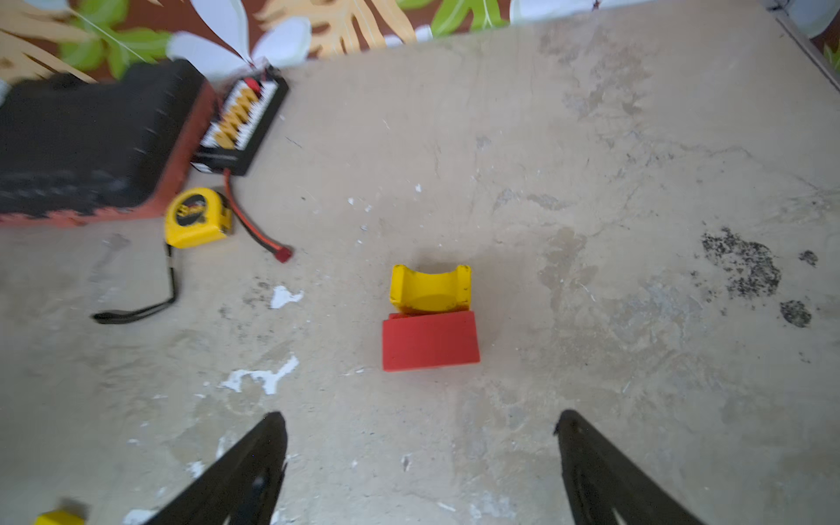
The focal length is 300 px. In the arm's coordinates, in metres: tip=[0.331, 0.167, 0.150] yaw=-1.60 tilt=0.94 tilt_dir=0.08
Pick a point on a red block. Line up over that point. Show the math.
Red block: at (424, 341)
Spot straight below the gripper: (446, 422)
Offset right in the image ~ -0.006 m
Offset up in the image ~ 0.043 m
Image right, in the arm's axes = (cos(yaw), sin(yaw)) = (cos(-1.60), sin(-1.60)) = (-0.029, -1.000)
Image up, in the arm's axes = (-sin(yaw), cos(yaw)) = (1.000, -0.029)
Move = offset right * image right + offset up * image up = -0.006 * (-0.029, -1.000) + 0.043 * (1.000, -0.029) = (0.043, 0.005) m
Target = tip + move = (0.331, 0.167) + (0.043, 0.005) = (0.374, 0.172) m
Distance to move = sqrt(0.043**2 + 0.005**2) = 0.043 m
Lined up before the move (within 0.02 m)? 0.043 >= 0.02, so no
